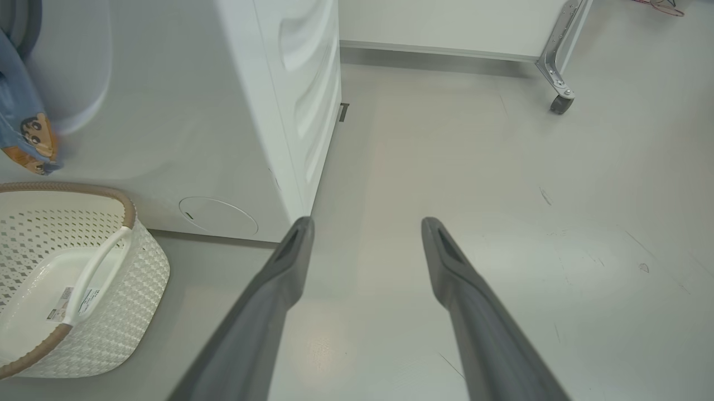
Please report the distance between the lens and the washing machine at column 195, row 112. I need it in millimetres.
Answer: ~243 mm
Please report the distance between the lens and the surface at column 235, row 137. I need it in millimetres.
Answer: ~264 mm
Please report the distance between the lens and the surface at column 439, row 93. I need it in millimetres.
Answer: ~777 mm
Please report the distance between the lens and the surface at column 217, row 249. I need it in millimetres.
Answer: ~450 mm
